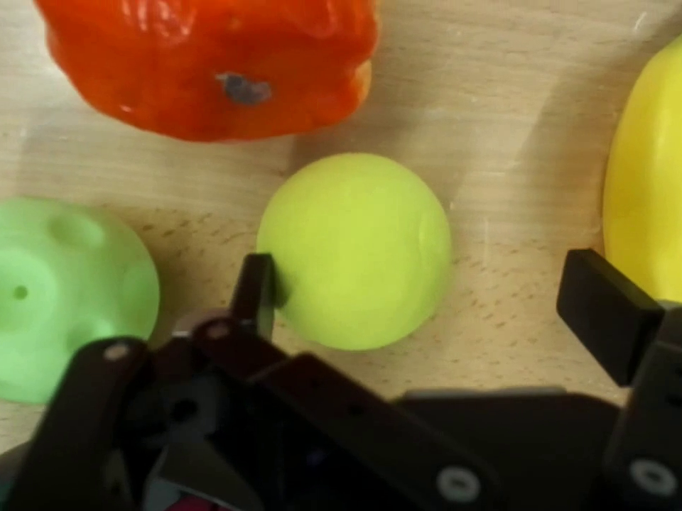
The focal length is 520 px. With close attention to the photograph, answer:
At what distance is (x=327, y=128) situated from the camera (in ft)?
0.609

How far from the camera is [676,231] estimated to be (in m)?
0.153

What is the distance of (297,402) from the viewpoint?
8.2 cm

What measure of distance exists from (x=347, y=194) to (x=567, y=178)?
8.8 cm

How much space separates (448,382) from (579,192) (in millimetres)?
86

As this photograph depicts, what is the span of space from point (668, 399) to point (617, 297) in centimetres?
5.2

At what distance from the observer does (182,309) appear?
7.75 inches

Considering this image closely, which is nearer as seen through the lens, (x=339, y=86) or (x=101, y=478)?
(x=101, y=478)

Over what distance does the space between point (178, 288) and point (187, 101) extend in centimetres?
8.4

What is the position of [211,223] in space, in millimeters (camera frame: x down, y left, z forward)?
(-12, 48, 192)

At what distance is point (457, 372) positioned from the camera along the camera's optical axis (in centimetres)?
20.3

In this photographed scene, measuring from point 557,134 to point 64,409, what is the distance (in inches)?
6.71

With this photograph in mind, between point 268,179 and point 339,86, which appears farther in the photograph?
point 268,179

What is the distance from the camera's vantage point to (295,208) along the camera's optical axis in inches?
6.01

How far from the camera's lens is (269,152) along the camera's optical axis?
0.185 metres

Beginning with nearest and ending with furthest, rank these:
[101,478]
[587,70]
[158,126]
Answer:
[101,478] → [158,126] → [587,70]

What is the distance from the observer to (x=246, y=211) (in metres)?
0.190

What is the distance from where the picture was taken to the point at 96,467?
0.245 ft

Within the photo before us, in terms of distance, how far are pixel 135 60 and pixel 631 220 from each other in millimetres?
147

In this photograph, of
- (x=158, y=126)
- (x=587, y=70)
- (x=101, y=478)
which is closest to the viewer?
(x=101, y=478)

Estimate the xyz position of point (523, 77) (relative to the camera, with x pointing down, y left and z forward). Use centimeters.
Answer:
(-6.2, -6.3, 18.2)

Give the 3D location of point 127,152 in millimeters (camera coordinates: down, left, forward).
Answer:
(-37, 77, 188)
